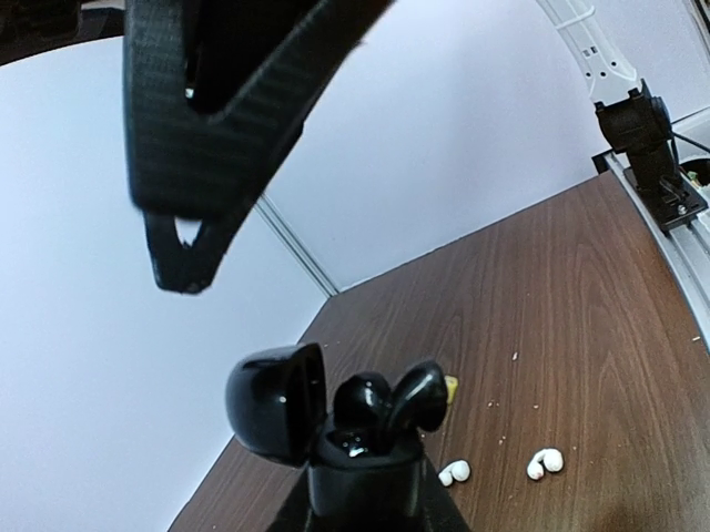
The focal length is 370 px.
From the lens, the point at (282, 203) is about 91.0 cm away.
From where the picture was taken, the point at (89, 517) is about 39.2 cm away.
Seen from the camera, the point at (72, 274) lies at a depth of 52.4 cm.
